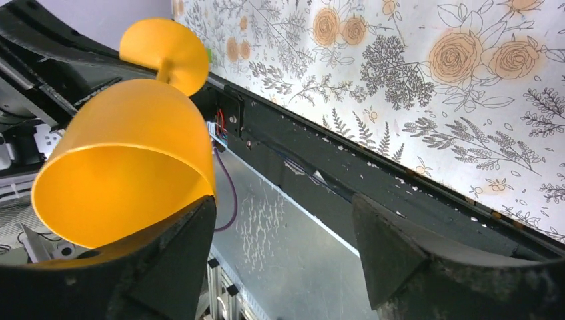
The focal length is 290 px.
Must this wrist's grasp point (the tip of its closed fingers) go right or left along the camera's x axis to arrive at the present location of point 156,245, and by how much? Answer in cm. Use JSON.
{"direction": "left", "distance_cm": 3.6}

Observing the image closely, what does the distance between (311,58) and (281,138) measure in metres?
0.13

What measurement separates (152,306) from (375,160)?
11.02 inches

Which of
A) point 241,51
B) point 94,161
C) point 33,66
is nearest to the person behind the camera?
point 94,161

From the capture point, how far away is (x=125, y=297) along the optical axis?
0.07m

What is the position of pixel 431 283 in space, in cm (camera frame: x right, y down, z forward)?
(3.5, 2.9, 6.9)

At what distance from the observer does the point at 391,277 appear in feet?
0.32

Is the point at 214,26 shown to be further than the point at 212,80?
No

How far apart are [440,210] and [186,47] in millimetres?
276

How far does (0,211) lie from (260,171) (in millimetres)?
654

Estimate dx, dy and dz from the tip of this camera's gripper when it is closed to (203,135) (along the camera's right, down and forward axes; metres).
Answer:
(-0.044, -0.034, 0.010)

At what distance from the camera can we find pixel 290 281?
52.3 cm

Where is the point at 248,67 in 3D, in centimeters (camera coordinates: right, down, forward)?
(-6.0, -15.6, 46.5)

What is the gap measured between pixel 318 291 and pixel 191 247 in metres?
0.40

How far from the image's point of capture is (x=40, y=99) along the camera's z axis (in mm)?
238

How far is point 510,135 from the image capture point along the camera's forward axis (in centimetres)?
21.7

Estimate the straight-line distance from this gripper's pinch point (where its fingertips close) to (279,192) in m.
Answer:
0.33

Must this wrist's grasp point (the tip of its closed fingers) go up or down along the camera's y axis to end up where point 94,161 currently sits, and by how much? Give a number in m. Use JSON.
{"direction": "up", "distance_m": 0.019}

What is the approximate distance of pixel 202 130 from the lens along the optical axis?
6.41 inches

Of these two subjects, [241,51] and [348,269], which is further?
[241,51]

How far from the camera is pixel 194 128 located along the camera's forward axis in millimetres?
154

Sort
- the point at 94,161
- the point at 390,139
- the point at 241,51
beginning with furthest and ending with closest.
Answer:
the point at 241,51
the point at 390,139
the point at 94,161

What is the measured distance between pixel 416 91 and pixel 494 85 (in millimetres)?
62

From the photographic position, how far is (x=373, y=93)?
0.30 metres

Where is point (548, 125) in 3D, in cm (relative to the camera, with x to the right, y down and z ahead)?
(18.4, -2.7, 19.9)

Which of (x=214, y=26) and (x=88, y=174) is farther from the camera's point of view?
(x=214, y=26)

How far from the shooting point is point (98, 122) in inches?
5.07
